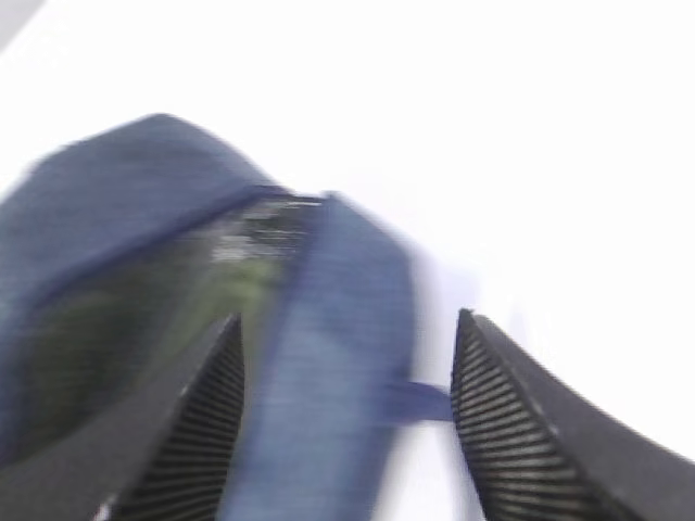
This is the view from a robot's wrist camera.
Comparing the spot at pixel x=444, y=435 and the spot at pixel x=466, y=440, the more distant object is the spot at pixel x=444, y=435.
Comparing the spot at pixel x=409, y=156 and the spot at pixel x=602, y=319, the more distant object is the spot at pixel x=409, y=156.
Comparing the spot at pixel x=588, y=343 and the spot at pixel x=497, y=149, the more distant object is the spot at pixel x=497, y=149.
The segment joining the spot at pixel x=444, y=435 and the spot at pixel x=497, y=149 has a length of 19 centimeters.
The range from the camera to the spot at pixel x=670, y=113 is 30 centimeters.
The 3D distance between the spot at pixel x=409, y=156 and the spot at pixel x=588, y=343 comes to 18 centimeters.
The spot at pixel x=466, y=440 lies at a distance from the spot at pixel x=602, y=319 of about 22 centimeters.
